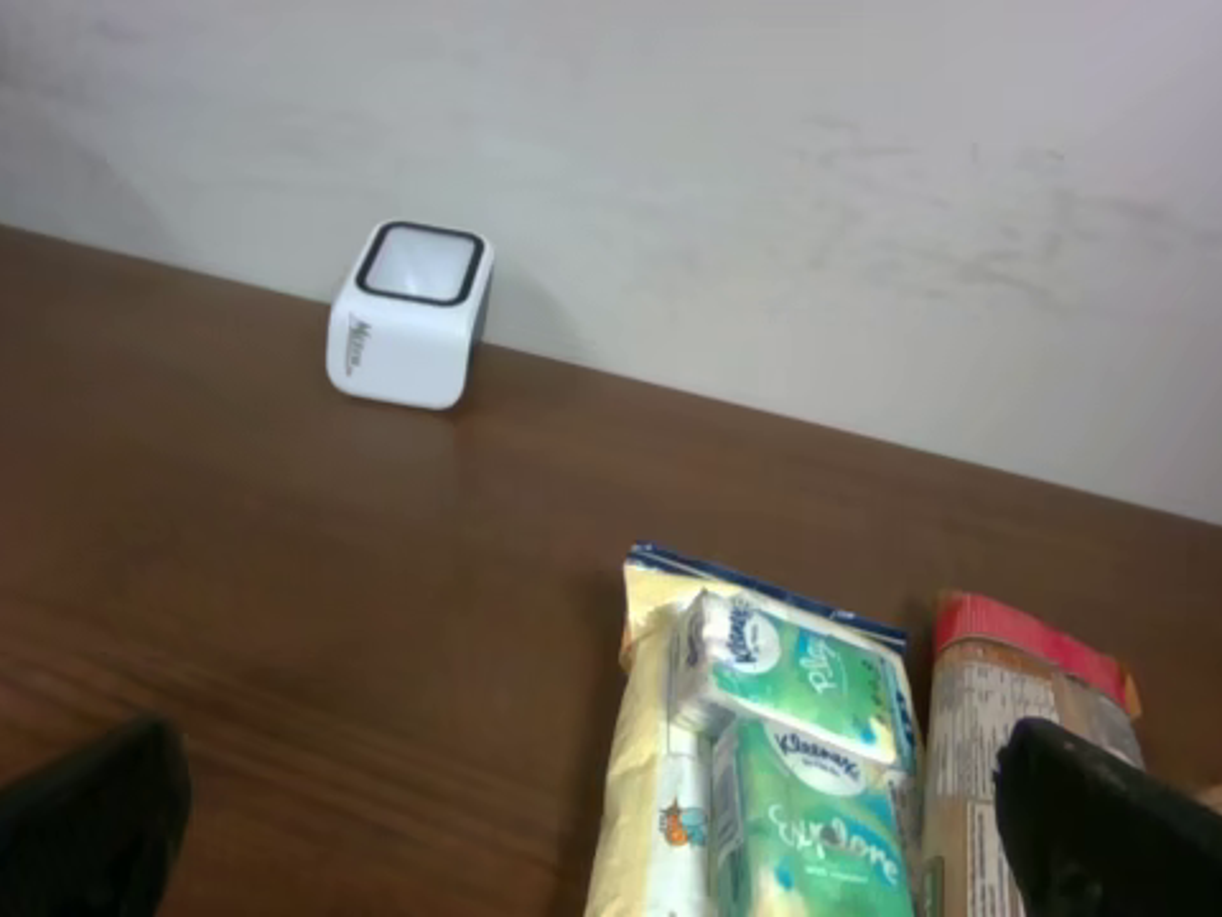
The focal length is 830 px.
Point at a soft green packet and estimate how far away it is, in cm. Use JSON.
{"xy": [808, 857], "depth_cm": 22.8}
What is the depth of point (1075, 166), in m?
0.509
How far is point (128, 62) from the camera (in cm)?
62.9
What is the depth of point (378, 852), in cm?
26.6
